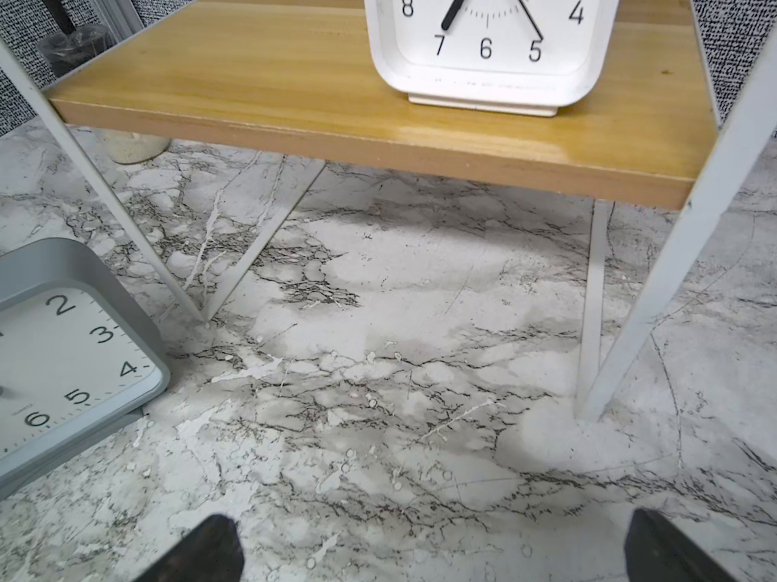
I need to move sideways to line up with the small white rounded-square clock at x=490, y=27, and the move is 0.019 metres to the right.
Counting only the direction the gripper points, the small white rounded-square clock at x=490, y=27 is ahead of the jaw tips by 0.113 metres.
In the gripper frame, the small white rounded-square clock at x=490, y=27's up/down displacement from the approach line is 0.106 metres up.
